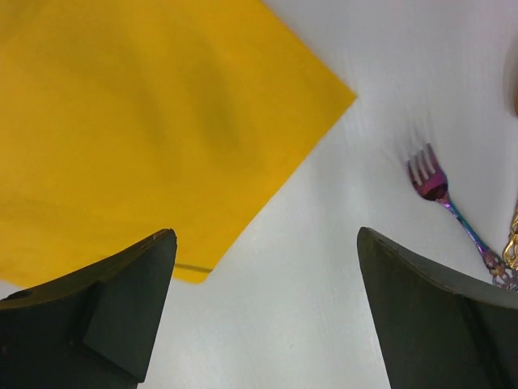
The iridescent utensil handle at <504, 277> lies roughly 11.4 in from the fingertips.
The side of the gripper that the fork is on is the right.
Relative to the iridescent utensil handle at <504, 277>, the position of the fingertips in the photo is higher.
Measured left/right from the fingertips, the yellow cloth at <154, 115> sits 3.2 in left.
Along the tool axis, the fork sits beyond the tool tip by 3.9 in.
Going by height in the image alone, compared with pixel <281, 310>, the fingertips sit higher.
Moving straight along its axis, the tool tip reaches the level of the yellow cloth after 4.2 in.
